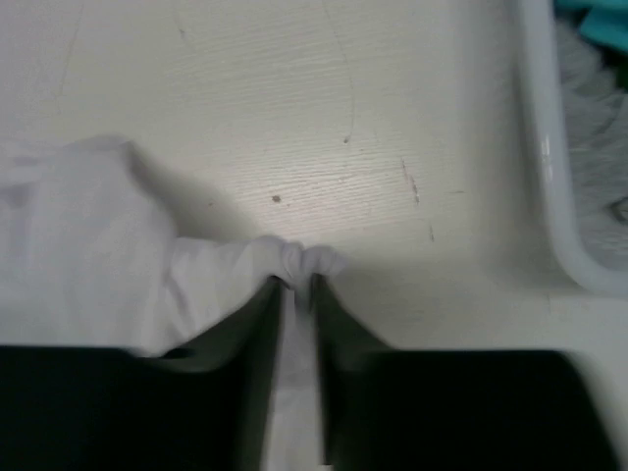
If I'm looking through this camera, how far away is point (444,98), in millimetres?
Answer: About 298 millimetres from the camera.
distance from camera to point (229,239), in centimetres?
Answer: That's 31.5 centimetres.
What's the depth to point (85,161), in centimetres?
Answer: Close to 31.2 centimetres.
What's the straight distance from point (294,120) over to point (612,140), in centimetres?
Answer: I get 22.3 centimetres.
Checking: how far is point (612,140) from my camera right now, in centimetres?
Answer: Its depth is about 25.1 centimetres.
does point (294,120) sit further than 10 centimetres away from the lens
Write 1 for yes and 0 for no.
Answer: 1
